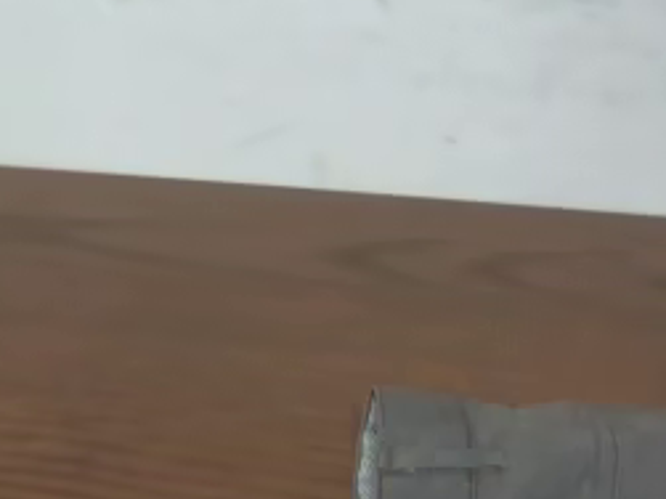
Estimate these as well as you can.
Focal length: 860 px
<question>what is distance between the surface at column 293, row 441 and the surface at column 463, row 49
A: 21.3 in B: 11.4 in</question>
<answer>B</answer>
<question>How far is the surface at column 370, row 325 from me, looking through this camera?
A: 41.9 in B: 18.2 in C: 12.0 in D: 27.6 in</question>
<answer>B</answer>
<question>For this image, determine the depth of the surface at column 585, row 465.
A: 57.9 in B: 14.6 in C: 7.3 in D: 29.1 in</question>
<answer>B</answer>
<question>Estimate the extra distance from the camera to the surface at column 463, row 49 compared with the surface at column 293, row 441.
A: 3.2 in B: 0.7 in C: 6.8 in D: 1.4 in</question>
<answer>C</answer>
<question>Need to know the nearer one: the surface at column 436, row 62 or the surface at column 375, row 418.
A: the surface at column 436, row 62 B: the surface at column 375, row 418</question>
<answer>B</answer>
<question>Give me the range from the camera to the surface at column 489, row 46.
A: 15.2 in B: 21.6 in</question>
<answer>B</answer>
